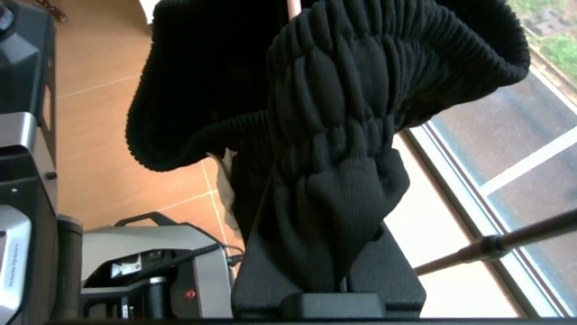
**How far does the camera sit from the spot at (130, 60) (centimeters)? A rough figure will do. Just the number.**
155

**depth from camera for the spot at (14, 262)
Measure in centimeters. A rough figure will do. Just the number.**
30

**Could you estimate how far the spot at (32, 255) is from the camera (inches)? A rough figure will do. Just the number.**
12

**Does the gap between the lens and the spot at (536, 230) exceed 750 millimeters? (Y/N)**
N

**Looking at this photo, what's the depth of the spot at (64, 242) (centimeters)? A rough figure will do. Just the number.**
41

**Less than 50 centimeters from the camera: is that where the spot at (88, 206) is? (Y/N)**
N

